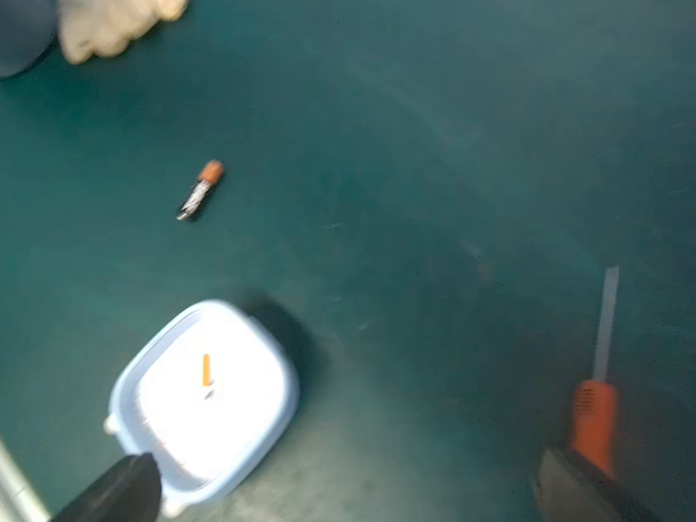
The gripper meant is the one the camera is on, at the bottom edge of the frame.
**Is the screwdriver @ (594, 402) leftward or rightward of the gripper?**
That's right.

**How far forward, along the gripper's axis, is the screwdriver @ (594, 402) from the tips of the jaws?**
Looks like 0.105 m.

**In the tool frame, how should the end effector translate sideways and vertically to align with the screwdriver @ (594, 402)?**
The gripper should go 0.132 m to the right and 0.083 m down.

